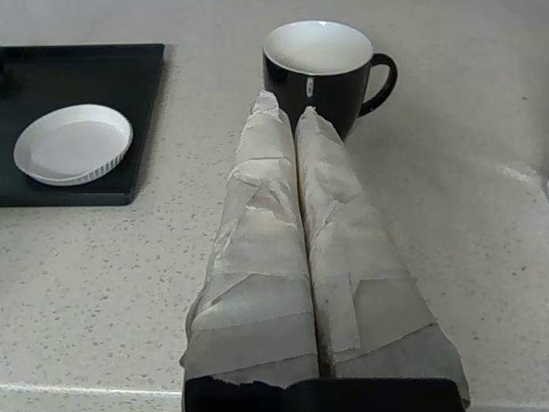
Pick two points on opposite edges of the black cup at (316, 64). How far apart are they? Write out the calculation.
True size ≈ 10.5 cm
Edge pixels: (283, 26), (362, 115)
Size in the image = sqrt((362 - 283)^2 + (115 - 26)^2) = 119 px
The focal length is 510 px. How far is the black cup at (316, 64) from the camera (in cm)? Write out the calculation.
Depth = focal length * true size / size in the image = 510 * 10.5 / 119 = 45.0 cm
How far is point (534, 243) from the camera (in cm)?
39.5
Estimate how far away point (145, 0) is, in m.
0.68
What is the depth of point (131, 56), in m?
0.58
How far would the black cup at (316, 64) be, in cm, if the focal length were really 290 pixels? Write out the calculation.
Depth = focal length * true size / size in the image = 290 * 10.5 / 119 = 25.6 cm
